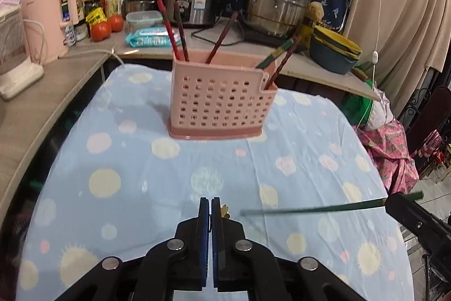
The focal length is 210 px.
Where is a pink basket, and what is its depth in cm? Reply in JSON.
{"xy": [220, 99], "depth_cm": 33.2}
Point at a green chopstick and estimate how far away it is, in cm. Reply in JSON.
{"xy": [256, 212], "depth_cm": 29.6}
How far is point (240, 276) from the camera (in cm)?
6.6
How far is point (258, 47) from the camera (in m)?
0.74
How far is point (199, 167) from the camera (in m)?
0.34
